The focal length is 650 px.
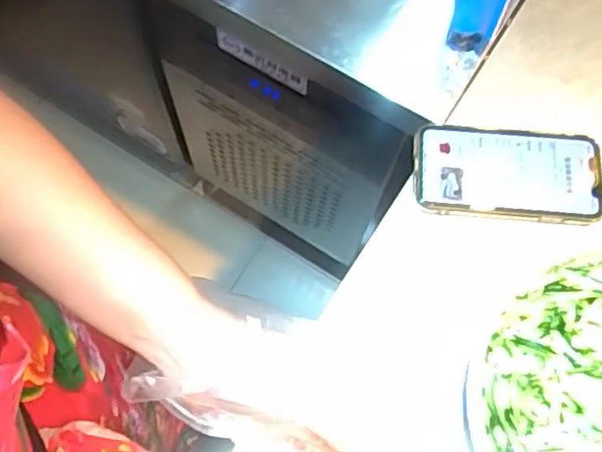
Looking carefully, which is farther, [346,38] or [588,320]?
[346,38]

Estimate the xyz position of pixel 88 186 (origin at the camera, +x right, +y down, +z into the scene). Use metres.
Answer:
(-0.121, -0.023, 0.360)

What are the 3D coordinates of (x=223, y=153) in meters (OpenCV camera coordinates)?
(-0.122, -0.114, 1.009)

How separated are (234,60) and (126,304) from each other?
16.54 inches

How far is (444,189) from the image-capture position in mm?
536

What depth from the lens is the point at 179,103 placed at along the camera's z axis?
93.6cm

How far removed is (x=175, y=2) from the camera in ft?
2.06

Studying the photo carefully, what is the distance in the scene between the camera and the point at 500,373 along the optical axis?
446 millimetres

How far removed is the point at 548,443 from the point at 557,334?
7.2cm

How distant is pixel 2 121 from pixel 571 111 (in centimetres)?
45.9

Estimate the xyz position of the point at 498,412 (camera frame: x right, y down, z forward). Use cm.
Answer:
(13.1, 12.4, 44.2)

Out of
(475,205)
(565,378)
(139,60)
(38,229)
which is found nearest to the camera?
(38,229)

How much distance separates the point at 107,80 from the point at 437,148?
636 mm

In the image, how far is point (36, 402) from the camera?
366mm

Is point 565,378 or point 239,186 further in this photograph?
point 239,186

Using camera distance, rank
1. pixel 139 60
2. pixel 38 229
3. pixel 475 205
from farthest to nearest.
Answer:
1. pixel 139 60
2. pixel 475 205
3. pixel 38 229

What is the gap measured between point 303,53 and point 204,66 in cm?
22.5

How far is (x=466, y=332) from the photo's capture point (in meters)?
0.50

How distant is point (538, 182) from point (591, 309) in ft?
0.41

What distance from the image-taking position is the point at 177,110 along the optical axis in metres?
0.97

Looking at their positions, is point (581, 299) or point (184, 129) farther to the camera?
point (184, 129)

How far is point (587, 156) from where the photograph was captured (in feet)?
1.81

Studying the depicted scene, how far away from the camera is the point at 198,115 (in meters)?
0.93
